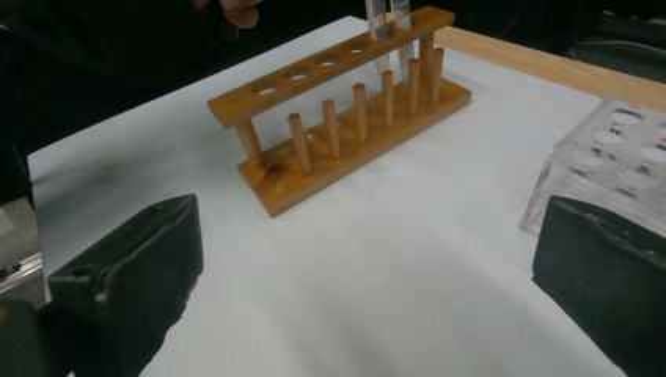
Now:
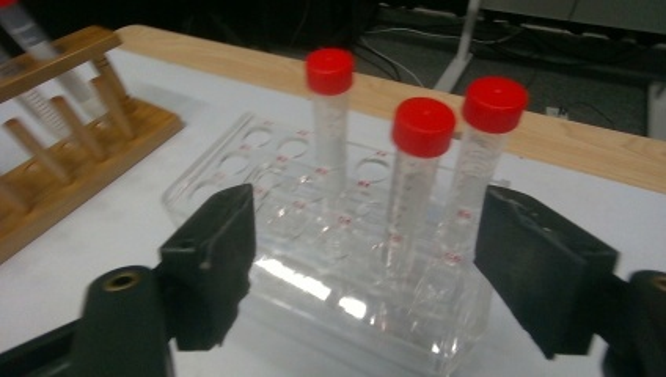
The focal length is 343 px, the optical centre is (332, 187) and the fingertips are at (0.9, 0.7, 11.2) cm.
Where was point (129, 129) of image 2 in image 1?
[437, 96]
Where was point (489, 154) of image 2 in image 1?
out of view
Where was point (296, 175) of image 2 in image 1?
out of view
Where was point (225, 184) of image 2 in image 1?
[606, 151]
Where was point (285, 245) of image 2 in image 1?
out of view
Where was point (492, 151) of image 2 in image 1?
out of view
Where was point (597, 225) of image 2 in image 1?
out of view
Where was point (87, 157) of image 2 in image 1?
[402, 112]
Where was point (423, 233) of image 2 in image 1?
out of view
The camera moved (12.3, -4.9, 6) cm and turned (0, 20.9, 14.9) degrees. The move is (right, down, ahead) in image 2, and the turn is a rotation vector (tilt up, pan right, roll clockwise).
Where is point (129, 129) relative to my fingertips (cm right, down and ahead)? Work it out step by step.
In image 1: (437, 96)
Lens distortion: small
With the camera's turn undone = (437, 96) rotated by (0, -20.9, -14.9) degrees = (284, 92)
Shift in x = 284 - 129 = 155 px
Pixels from centre = 284 - 332 = -48 px
Depth = (focal length * move right - pixels from centre * move ahead) / shift = (343 * 12.3 - (-48) * 6) / 155 = (4218.9 - (-288)) / 155 = 4506.9 / 155 = 29.1 cm
Right of the camera ~ -17.4 cm
Down from the camera ~ -5.0 cm
Offset = (right, down, depth) - fingertips = (-17.4, -5.0, 29.1) - (0.9, 0.7, 11.2) = (-18.3, -5.7, 17.9) cm
Is that point where the fingertips would close? no
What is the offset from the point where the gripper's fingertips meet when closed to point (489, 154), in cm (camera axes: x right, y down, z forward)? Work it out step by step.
In image 1: out of view, so can't triangulate
Depth ~ 13.2 cm
Right of the camera = (x - centre x) * depth / focal length = (489 - 332) * 13.2 / 343 = 6.0 cm
Down from the camera = (y - centre y) * depth / focal length = (154 - 187) * 13.2 / 343 = -1.3 cm
Offset = (right, down, depth) - fingertips = (6.0, -1.3, 13.2) - (0.9, 0.7, 11.2) = (5.1, -2.0, 2.0) cm
Is that point where the fingertips would close? no
